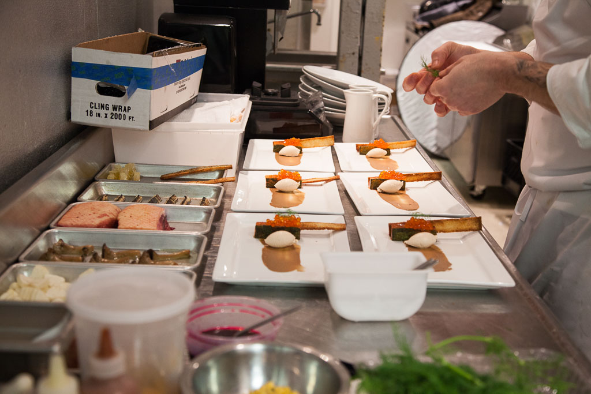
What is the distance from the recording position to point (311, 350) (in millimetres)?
778

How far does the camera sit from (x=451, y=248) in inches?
52.2

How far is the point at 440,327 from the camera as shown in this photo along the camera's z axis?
1.01m

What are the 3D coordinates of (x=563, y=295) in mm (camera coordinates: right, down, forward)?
(722, 264, 1473)

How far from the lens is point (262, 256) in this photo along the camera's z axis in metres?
1.23

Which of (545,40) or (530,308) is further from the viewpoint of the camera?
(545,40)

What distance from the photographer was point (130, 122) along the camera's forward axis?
1.55 meters

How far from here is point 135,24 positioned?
2414mm

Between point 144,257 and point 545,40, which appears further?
point 545,40

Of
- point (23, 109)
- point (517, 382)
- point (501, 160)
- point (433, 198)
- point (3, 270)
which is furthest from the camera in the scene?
point (501, 160)

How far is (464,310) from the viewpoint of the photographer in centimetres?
108

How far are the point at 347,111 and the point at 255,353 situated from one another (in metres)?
1.50

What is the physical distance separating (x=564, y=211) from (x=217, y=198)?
968 mm

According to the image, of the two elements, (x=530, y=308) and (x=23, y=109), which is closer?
(x=530, y=308)

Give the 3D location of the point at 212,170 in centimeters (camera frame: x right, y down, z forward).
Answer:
(-26, -8, 172)

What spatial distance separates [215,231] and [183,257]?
174 mm

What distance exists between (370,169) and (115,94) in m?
0.85

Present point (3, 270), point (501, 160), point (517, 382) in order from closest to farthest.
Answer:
point (517, 382), point (3, 270), point (501, 160)

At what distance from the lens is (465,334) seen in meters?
0.99

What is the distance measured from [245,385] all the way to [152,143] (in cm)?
112

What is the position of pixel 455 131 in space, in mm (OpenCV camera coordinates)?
(1315, -537, 4508)

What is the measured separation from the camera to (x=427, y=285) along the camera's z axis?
1127 mm

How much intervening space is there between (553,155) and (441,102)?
0.39 metres
